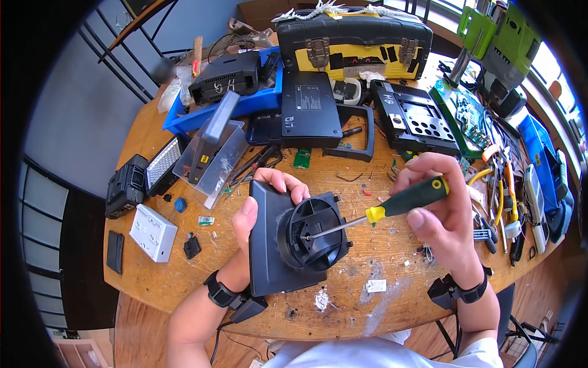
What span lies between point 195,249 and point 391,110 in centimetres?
46.1

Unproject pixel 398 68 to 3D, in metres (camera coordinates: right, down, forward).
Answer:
(0.226, -0.332, 0.331)

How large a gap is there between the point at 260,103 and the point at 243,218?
247 mm

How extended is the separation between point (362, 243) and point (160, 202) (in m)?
0.470

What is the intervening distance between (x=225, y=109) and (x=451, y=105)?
1.570ft

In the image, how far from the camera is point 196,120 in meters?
0.345

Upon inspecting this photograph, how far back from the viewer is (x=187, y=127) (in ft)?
1.163

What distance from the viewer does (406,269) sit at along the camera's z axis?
0.271 metres

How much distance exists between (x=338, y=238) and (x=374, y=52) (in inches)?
15.49

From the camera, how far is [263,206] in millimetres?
208

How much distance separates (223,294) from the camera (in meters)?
0.233

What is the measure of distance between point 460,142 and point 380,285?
1.130 feet

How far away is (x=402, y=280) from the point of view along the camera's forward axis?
0.268 m

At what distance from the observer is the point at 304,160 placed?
1.115 ft

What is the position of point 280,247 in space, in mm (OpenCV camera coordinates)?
(-29, 49, 211)

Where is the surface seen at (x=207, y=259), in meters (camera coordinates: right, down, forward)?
(-0.191, 0.105, 0.319)

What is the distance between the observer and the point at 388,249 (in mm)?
285

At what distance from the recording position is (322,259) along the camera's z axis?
231mm
